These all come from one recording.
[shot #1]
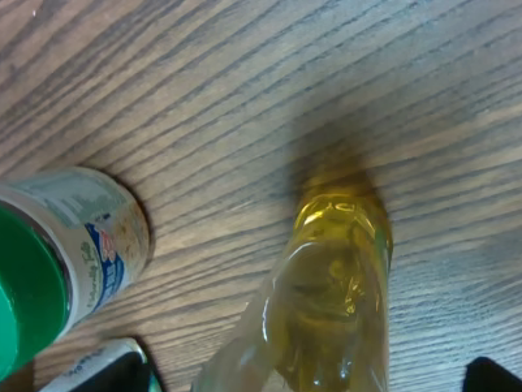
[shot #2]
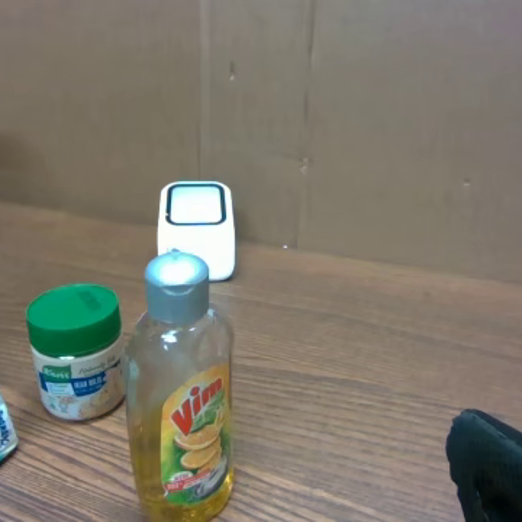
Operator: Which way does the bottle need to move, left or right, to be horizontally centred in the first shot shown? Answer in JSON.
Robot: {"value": "right"}
